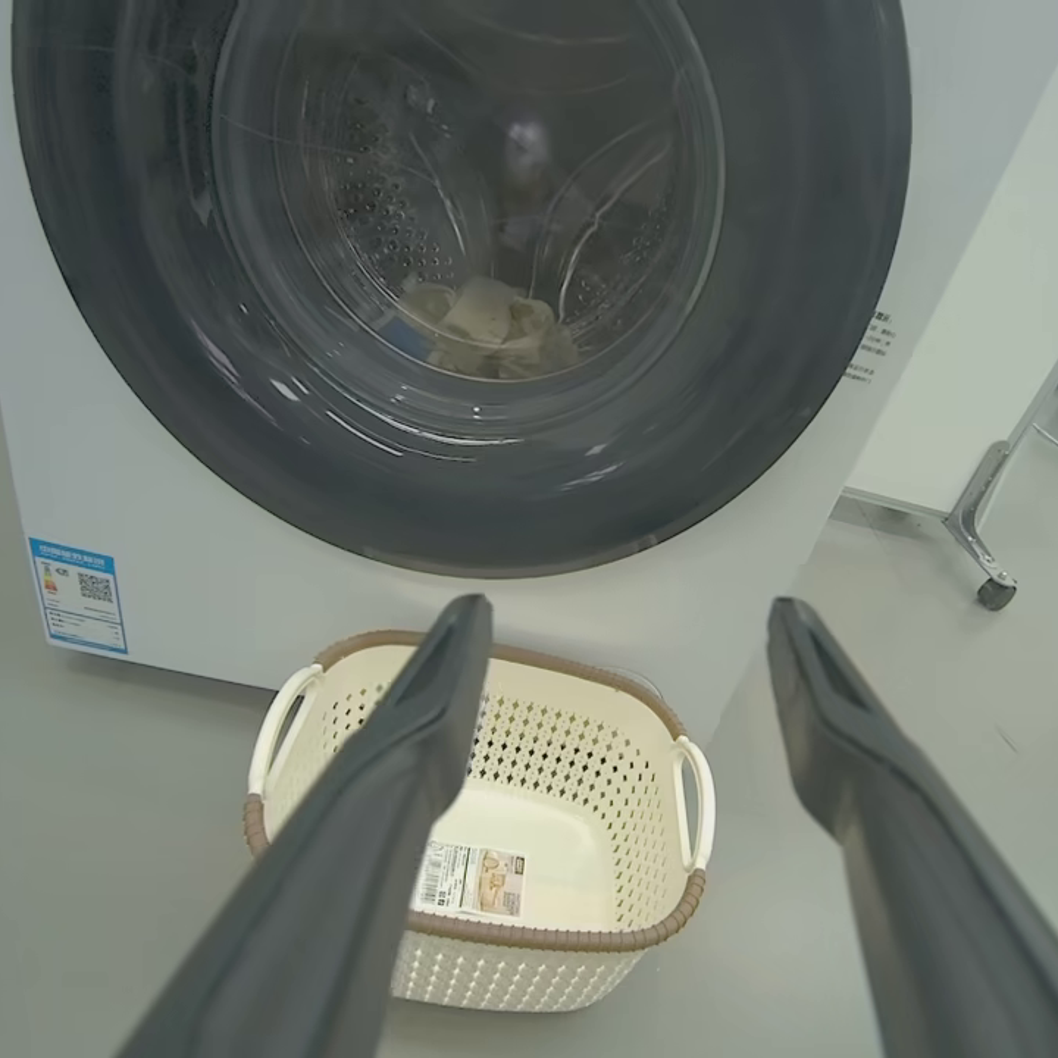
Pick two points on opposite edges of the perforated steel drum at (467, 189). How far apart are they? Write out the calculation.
True size ≈ 27.2 cm
Edge pixels: (253, 184), (714, 195)
Size in the image = √((714 - 253)² + (195 - 184)²) = 461 px
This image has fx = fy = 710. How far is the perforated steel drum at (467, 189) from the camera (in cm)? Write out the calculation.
Depth = focal length · true size / size in the image = 710 · 27.2 / 461 = 41.9 cm
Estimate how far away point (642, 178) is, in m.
0.40
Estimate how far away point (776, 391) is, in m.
0.42
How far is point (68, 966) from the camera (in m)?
0.41
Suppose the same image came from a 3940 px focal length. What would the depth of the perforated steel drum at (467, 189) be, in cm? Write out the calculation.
Depth = focal length · true size / size in the image = 3940 · 27.2 / 461 = 232.5 cm
